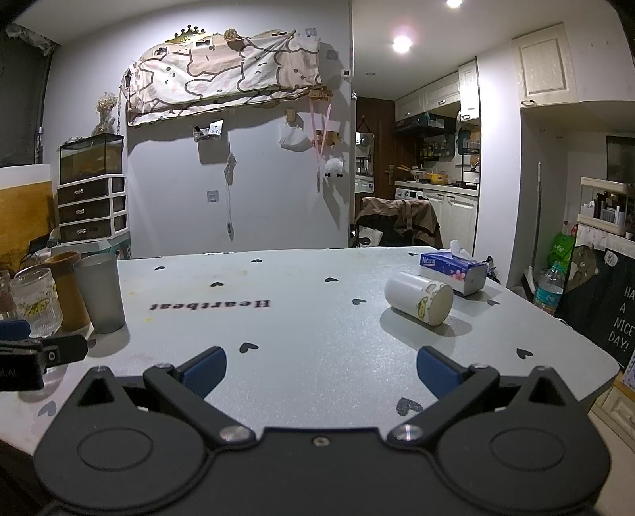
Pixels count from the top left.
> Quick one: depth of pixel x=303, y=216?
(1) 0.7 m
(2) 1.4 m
2
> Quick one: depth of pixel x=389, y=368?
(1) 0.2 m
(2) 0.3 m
2
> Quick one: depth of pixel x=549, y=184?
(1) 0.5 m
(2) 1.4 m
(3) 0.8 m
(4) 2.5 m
2
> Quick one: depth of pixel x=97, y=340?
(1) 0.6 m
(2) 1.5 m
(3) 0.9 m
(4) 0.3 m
4
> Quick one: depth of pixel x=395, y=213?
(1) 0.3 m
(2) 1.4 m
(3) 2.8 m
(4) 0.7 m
2
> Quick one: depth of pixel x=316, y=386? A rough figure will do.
0.3 m.
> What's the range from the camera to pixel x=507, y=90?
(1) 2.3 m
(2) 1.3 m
2
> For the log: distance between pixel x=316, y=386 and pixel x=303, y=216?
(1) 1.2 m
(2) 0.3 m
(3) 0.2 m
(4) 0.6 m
1
